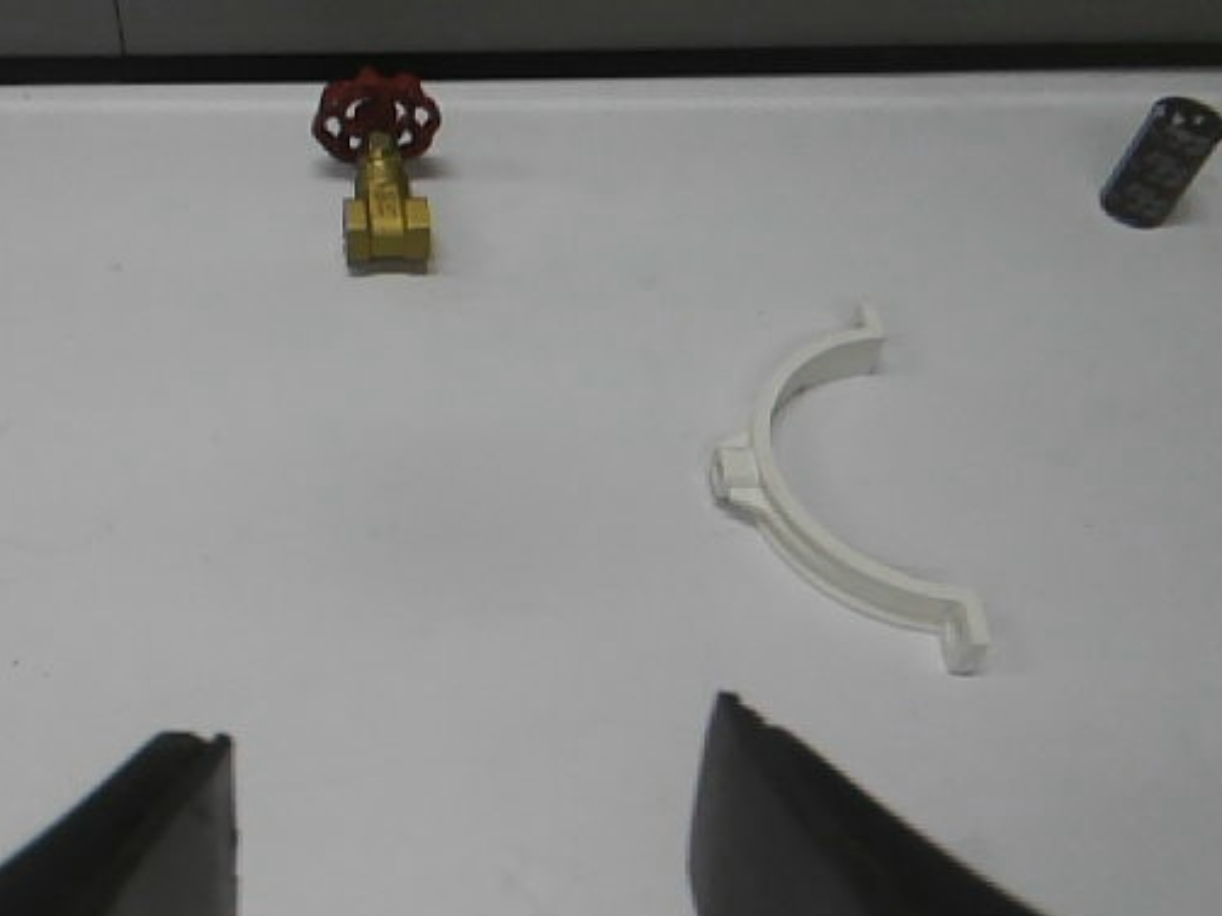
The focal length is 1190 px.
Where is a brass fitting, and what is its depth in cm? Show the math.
Position in the image: (382, 217)
Edge pixels: (346, 199), (426, 199)
Apparent size = 426 - 346 = 80 px
Real size ≈ 3.1 cm
Distance = focal length · real size / apparent size = 1190 · 3.1 / 80 = 46.1 cm
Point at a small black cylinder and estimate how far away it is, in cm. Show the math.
Position in the image: (1181, 127)
Edge pixels: (1134, 143), (1190, 181)
Apparent size = √((1190 - 1134)² + (181 - 143)²) = 68 px
Real size ≈ 2.8 cm
Distance = focal length · real size / apparent size = 1190 · 2.8 / 68 = 49.0 cm
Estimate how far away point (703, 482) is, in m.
0.43
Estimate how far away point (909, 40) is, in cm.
57.7
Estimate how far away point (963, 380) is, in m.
0.46
